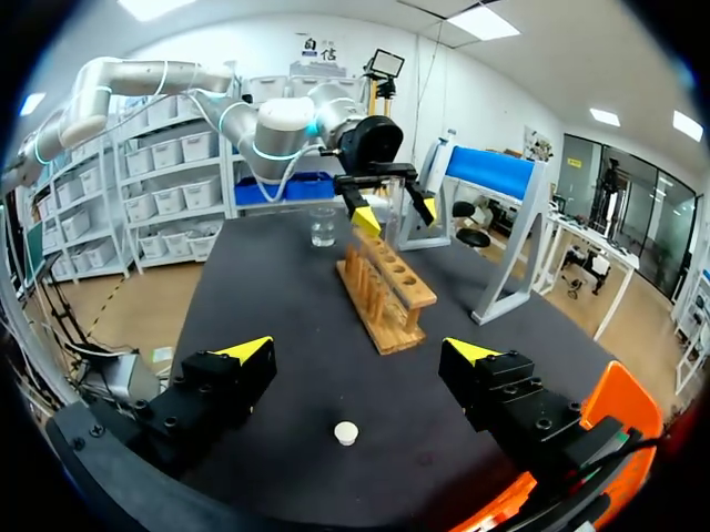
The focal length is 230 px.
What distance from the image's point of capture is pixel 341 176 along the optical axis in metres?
0.30

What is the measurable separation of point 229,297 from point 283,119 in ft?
1.08

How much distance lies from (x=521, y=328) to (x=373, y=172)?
36.0cm

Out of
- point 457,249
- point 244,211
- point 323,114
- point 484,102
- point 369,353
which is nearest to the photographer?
point 369,353

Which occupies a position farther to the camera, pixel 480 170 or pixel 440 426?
pixel 480 170

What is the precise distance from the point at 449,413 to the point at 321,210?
51.8 centimetres

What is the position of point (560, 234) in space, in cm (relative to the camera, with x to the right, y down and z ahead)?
(152.3, -18.6, 128.1)

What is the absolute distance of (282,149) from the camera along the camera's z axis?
14.89 inches

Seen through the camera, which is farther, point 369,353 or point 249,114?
point 249,114

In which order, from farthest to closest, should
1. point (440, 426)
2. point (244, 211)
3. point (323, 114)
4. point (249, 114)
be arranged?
1. point (244, 211)
2. point (249, 114)
3. point (323, 114)
4. point (440, 426)

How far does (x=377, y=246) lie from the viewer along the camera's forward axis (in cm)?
38.8

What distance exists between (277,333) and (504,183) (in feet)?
1.39

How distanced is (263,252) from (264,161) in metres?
0.23

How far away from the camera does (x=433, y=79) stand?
219.8 cm

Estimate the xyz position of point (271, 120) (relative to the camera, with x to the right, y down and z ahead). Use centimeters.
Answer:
(-15.0, -23.5, 32.6)

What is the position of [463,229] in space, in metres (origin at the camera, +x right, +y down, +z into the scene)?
(0.909, -0.255, 1.913)

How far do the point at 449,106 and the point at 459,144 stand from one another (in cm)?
55.5

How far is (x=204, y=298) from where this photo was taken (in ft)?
1.19

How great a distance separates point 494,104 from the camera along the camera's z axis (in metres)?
2.59

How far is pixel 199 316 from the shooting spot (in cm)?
32.2

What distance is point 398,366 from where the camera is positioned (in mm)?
275

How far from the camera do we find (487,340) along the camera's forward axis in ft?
1.01

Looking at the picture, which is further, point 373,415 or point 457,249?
point 457,249
